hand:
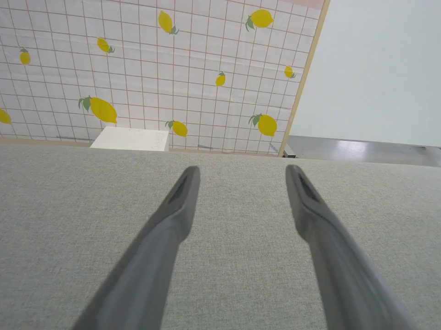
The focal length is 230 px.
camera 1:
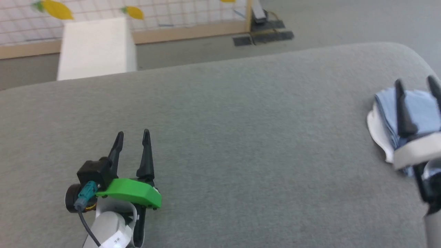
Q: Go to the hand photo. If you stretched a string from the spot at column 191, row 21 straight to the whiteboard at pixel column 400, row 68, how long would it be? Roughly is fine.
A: About 37 in.
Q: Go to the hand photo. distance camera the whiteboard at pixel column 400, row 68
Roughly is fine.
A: About 37 in.
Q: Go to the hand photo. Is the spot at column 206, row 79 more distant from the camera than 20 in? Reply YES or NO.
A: YES.
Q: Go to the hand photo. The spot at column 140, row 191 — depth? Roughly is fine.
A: About 10 in.
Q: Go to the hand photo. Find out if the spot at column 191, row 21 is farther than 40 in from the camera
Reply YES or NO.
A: NO.
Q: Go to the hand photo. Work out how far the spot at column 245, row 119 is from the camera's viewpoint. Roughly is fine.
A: About 33 in.
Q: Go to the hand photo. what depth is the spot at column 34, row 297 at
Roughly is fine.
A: About 6 in.
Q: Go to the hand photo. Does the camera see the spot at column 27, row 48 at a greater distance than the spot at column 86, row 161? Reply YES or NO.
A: YES.
